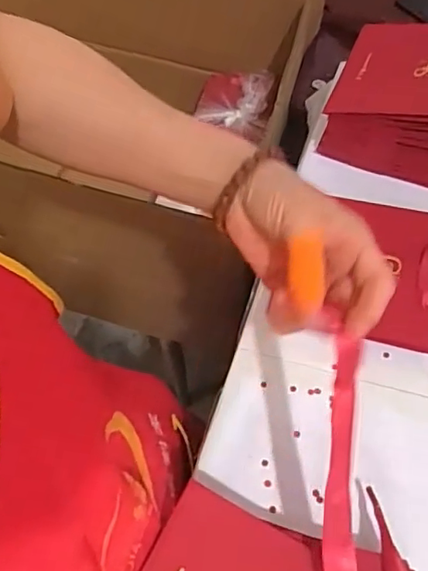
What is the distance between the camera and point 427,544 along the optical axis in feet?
1.320

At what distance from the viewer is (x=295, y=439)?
1.438 feet

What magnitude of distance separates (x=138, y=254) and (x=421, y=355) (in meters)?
0.333

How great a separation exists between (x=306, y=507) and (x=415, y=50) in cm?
43.3

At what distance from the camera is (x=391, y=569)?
361 millimetres

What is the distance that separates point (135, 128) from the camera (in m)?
0.330

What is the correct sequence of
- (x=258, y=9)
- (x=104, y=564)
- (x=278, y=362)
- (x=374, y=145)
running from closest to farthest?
1. (x=104, y=564)
2. (x=278, y=362)
3. (x=374, y=145)
4. (x=258, y=9)

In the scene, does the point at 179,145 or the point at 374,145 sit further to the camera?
the point at 374,145

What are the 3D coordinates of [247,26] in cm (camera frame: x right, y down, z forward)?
(5.0, -38.5, 82.2)

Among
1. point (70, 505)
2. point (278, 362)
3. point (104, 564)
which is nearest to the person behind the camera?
point (70, 505)

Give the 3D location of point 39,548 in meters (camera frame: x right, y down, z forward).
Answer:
(-0.060, 0.091, 0.203)

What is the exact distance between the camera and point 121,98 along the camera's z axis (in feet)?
1.073

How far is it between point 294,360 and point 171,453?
123 mm

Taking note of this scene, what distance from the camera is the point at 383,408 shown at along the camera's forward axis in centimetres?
44.9

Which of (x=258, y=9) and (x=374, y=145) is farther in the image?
(x=258, y=9)

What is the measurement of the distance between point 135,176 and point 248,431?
0.708 ft

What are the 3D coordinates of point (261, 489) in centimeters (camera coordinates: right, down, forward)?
(3.5, 14.9, 42.2)

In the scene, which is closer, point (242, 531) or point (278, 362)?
point (242, 531)

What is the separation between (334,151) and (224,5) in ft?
1.268

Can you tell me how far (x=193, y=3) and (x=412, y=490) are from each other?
734 millimetres

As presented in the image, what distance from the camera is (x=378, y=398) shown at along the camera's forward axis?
45.2cm

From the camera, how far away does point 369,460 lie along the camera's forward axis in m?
0.430

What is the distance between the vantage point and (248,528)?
0.364m
